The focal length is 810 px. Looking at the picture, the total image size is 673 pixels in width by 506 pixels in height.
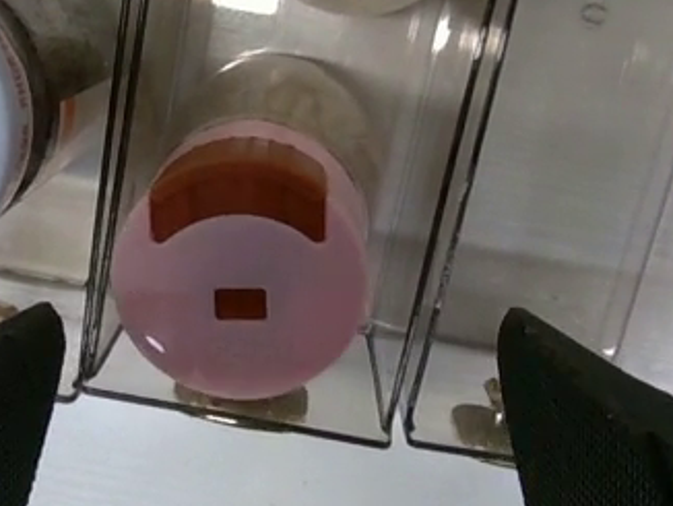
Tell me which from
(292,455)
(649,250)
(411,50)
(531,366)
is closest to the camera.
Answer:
(531,366)

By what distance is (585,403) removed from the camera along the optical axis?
0.102m

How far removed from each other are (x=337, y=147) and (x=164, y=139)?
2.10 inches

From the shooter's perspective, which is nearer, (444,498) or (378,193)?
(378,193)

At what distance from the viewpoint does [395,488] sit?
11.22 inches

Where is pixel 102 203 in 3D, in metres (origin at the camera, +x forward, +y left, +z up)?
(0.235, 0.069, 0.015)

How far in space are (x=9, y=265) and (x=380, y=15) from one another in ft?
0.460

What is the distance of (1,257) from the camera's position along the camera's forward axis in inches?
10.04

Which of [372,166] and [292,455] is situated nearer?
[372,166]

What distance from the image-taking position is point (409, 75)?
24.1 cm

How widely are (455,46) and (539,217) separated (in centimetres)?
6.0

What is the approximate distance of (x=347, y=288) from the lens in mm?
143

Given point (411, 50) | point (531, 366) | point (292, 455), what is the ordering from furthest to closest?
point (292, 455), point (411, 50), point (531, 366)

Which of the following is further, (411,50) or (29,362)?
(411,50)

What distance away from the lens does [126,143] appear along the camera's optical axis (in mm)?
236

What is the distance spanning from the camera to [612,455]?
93 mm

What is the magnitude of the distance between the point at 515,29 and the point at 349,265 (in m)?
0.127

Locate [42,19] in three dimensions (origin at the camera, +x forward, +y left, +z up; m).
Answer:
(0.173, 0.064, 0.051)

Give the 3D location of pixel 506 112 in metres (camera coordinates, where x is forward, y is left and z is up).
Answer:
(0.245, -0.051, 0.042)

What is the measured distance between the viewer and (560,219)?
25.6 cm

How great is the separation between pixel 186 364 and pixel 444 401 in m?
0.124

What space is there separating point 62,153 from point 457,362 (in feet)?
0.476

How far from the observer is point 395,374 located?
26.5cm
